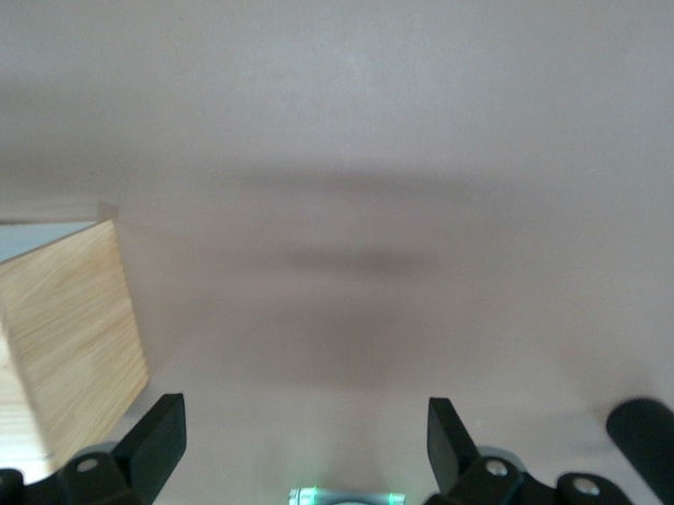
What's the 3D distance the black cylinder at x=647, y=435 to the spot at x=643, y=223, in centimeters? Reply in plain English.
From the black cylinder at x=647, y=435 to the spot at x=643, y=223 it is 29.2 centimeters.
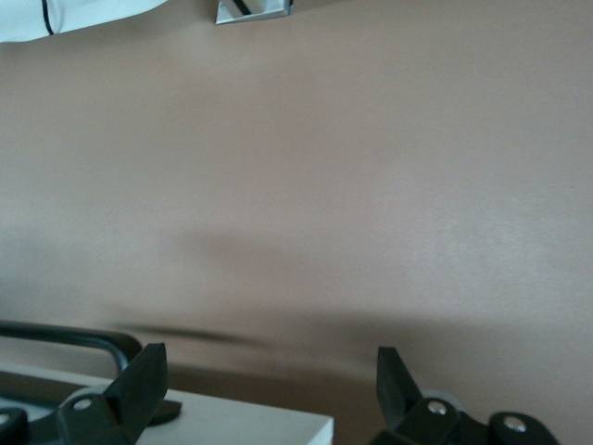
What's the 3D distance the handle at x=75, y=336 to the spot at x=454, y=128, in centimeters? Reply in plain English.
From the handle at x=75, y=336 to the spot at x=454, y=128 it is 32.9 centimeters.
